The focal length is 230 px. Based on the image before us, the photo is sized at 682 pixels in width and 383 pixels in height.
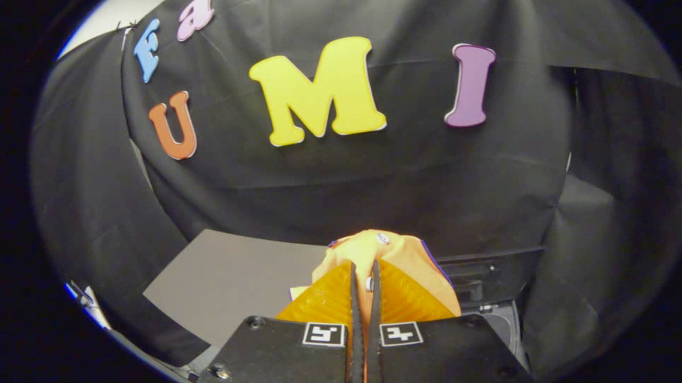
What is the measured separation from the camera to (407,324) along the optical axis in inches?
2.53

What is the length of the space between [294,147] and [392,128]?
0.309 meters

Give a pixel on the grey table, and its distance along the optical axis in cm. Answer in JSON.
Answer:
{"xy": [228, 281], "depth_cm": 35.3}

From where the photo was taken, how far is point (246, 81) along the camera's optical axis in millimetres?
574

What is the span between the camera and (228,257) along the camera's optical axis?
419mm

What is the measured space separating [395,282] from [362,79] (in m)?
0.582

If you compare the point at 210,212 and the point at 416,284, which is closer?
the point at 416,284

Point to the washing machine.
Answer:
(488, 285)

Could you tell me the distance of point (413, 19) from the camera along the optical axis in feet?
1.321

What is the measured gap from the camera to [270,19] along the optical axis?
45.0cm

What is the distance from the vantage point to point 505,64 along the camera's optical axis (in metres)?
0.404

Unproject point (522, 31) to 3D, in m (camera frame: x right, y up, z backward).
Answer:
(0.503, 0.515, -0.306)

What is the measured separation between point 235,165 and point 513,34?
1055 millimetres

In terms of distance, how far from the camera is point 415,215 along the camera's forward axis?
77.2 centimetres

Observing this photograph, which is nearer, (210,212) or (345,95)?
(345,95)

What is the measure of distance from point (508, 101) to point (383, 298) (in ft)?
2.249

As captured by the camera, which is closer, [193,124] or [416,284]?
[416,284]

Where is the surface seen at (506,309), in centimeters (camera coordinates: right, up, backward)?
(36.4, -33.6, -34.4)

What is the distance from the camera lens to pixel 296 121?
0.634 metres
